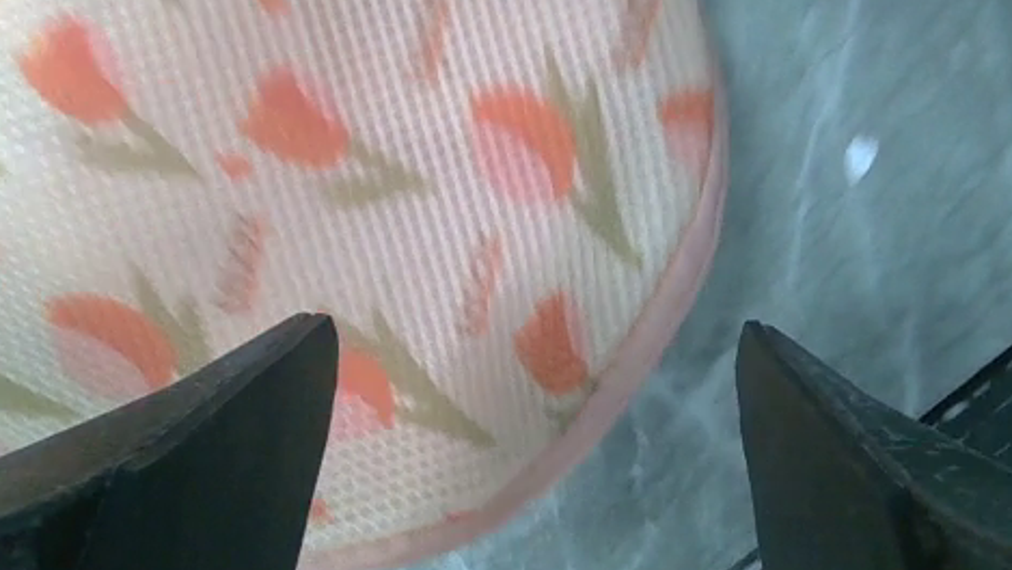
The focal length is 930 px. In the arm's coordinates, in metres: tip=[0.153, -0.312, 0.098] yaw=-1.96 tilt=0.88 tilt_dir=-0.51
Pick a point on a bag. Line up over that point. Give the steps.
Bag: pixel (158, 72)
Where the gripper would land: (511, 305)
Offset right in the picture ≈ -0.073 m
Offset up in the picture ≈ 0.048 m
Picture right, in the arm's axes = (cos(yaw), sin(yaw)) = (cos(-1.96), sin(-1.96)) = (-0.379, -0.925)
Picture up, in the arm's axes = (-sin(yaw), cos(yaw)) = (0.925, -0.379)
Move = offset right * picture right + offset up * picture up = -0.073 * (-0.379, -0.925) + 0.048 * (0.925, -0.379) = (0.072, 0.049) m
Target = tip + move = (0.153, -0.312) + (0.072, 0.049) = (0.225, -0.263) m
Length of the move = sqrt(0.072^2 + 0.049^2) = 0.087 m
Lined up before the move (within 0.02 m)? 0.087 >= 0.02, so no
